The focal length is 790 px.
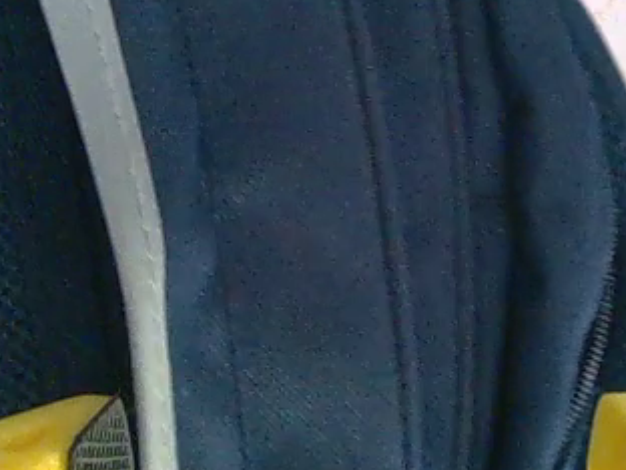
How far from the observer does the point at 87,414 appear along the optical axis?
0.291ft

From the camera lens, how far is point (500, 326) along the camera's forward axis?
17.9 cm

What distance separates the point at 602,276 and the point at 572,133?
36 millimetres

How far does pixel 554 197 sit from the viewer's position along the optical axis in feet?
0.559

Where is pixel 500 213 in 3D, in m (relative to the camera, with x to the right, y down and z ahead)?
(0.042, -0.005, 0.174)

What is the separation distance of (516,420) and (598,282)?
0.036 m

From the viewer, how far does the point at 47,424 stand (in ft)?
0.286

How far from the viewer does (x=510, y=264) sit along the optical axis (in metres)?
0.177

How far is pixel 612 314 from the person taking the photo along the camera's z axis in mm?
193

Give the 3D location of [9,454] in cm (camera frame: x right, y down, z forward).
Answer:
(-2.9, 2.1, 8.0)

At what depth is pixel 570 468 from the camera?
0.192 metres

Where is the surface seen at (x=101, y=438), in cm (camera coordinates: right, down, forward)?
(-2.3, 2.2, 9.0)

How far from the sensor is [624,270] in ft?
0.632

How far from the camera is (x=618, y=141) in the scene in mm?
185
